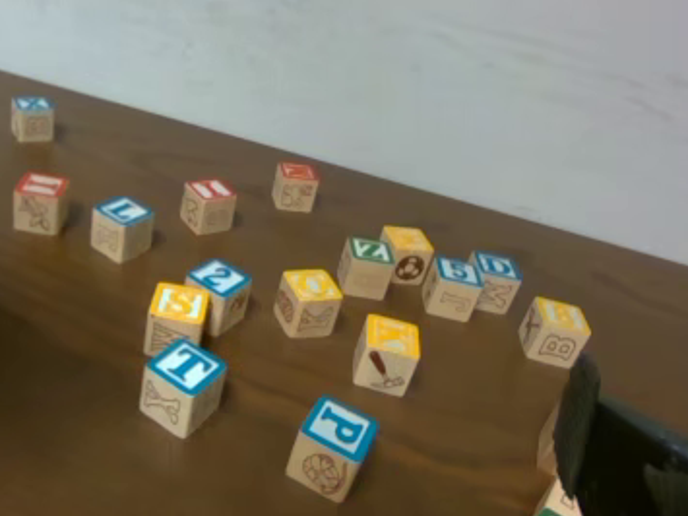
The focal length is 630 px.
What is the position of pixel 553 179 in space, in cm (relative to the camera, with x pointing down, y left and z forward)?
(-7.4, -18.9, 61.8)

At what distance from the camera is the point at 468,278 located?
1.466ft

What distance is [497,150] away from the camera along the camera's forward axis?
0.609 metres

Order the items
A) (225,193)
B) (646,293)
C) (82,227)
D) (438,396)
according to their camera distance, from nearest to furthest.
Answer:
(438,396) < (82,227) < (225,193) < (646,293)

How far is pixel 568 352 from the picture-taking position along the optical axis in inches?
17.35

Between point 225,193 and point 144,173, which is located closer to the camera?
point 225,193

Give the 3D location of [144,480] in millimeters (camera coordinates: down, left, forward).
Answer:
(100, 90, 276)

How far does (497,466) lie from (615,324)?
0.210m

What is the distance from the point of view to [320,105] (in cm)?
60.5

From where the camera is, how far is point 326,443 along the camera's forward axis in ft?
0.940

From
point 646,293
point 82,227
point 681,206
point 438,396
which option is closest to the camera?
point 438,396

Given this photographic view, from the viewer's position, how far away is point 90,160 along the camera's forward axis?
20.05 inches

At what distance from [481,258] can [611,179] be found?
0.208m

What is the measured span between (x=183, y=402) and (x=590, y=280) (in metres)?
0.393

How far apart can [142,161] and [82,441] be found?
30.7 centimetres

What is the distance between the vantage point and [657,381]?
46.6cm

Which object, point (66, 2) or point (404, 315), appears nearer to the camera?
point (404, 315)

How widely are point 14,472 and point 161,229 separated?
224 mm

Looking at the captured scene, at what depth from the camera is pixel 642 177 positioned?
0.608m

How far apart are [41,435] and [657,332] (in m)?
0.446

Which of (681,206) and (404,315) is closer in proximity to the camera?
(404,315)

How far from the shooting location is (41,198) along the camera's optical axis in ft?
1.277

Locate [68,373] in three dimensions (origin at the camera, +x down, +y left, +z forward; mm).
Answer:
(61, 144, 312)
